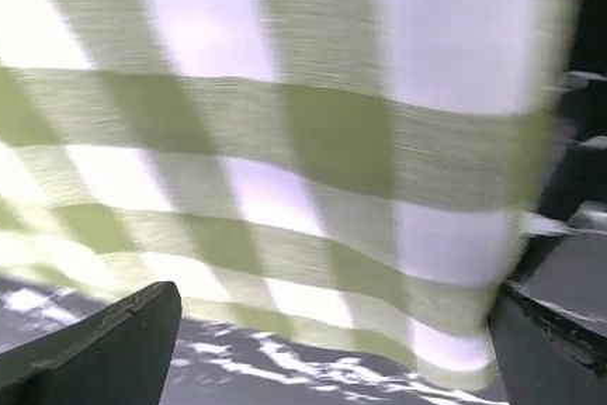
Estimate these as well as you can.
[request] Should the hand be moved left or right to match up with the fabric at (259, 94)? Tell me briefly.
[reply] left
[request] If the end effector travels 0.94in straight along where it's pointed, does it stop short of the fabric?
[reply] No.
